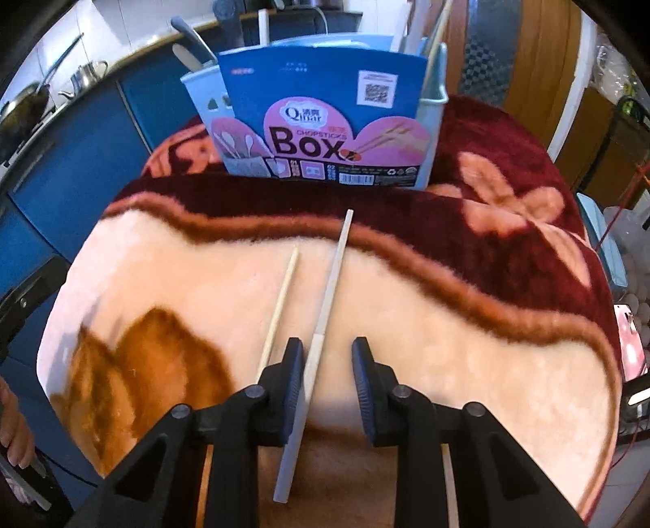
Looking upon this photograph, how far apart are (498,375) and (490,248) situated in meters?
0.09

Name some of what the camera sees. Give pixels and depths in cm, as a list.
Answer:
- thinner wooden chopstick (280, 309): 13.4 cm
- grey-white chopstick (330, 276): 14.0 cm
- blue utensil box (317, 117): 12.8 cm
- blanket (446, 345): 11.7 cm

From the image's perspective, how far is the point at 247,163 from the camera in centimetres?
18.8

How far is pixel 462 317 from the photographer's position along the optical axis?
0.12 meters

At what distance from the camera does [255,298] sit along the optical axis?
13.9 cm

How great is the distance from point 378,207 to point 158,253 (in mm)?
173

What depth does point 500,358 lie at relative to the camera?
10.9 centimetres

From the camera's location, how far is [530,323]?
115mm

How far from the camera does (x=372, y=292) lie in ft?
0.44

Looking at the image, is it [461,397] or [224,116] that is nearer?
[461,397]

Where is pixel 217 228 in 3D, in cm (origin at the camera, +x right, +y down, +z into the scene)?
(-8.1, -4.0, 17.0)

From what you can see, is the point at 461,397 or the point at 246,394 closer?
the point at 246,394

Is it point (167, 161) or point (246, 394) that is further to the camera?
point (167, 161)

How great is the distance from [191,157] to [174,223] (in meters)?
0.14

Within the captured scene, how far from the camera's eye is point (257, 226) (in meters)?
0.17

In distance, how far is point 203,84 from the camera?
12.0cm

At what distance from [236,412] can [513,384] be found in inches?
5.39

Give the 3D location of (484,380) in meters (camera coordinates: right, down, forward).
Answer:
(0.084, 0.052, 0.105)
